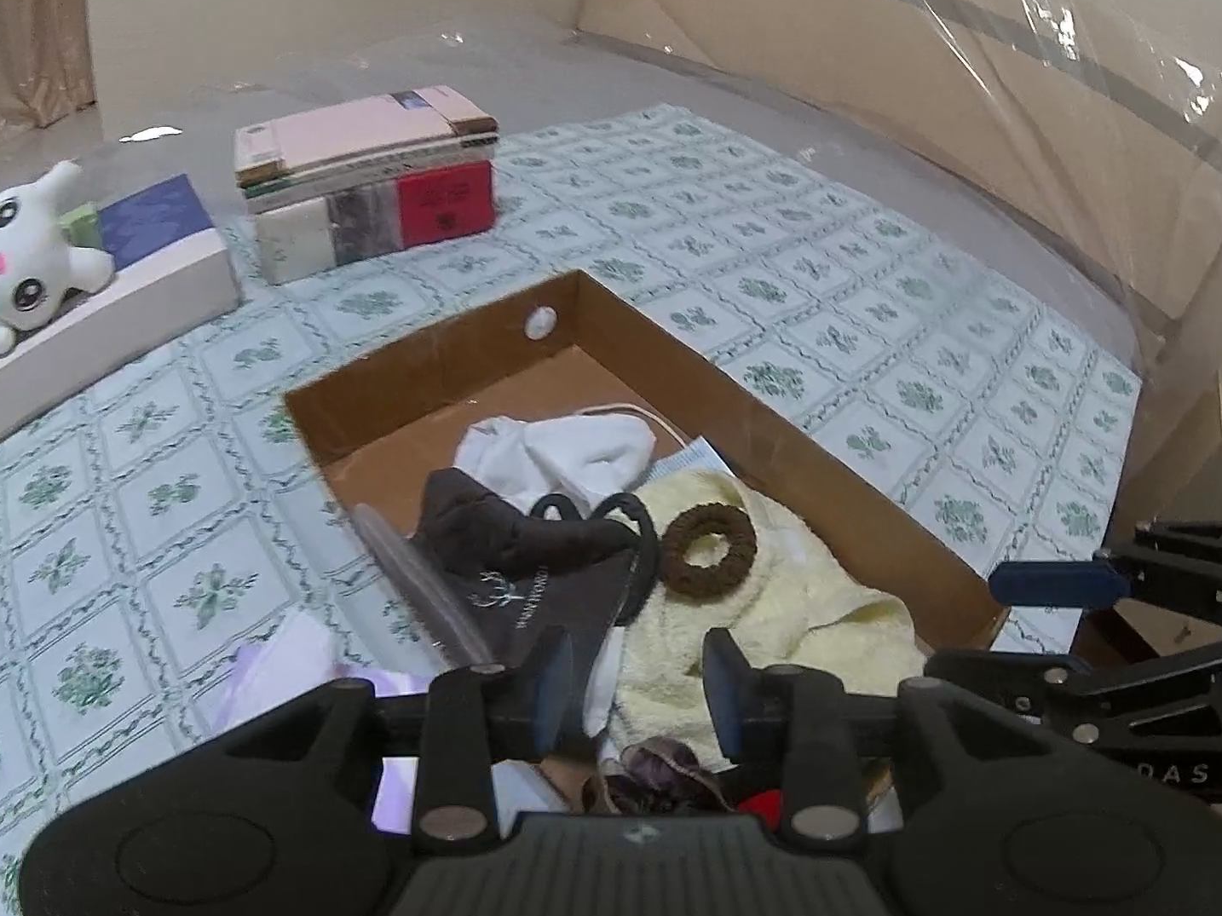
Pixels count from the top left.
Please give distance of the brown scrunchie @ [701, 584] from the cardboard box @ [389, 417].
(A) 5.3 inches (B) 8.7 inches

(B) 8.7 inches

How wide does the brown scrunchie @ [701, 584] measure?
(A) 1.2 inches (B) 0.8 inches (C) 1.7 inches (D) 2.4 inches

(C) 1.7 inches

